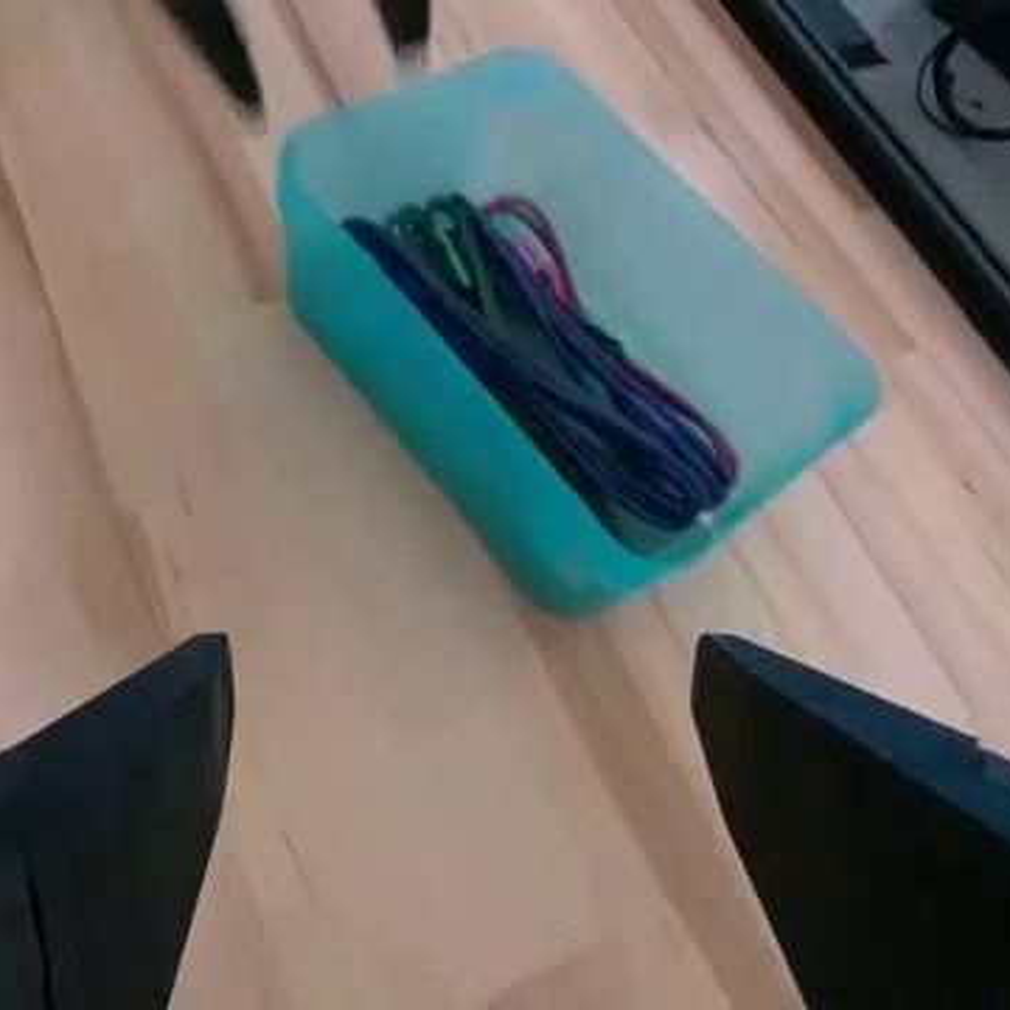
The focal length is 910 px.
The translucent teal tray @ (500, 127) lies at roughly 35 cm from the camera.
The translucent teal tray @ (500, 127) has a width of 19 cm.
